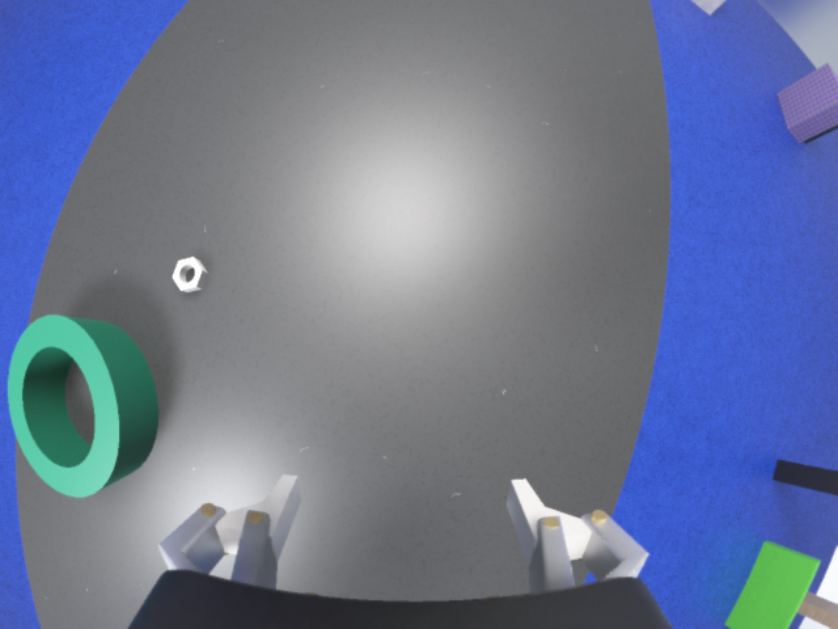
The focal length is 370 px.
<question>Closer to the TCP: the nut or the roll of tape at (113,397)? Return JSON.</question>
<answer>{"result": "roll of tape"}</answer>
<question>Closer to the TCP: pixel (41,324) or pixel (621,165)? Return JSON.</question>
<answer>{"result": "pixel (41,324)"}</answer>
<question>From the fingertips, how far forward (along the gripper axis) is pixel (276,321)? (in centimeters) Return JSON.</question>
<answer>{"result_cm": 11.9}</answer>
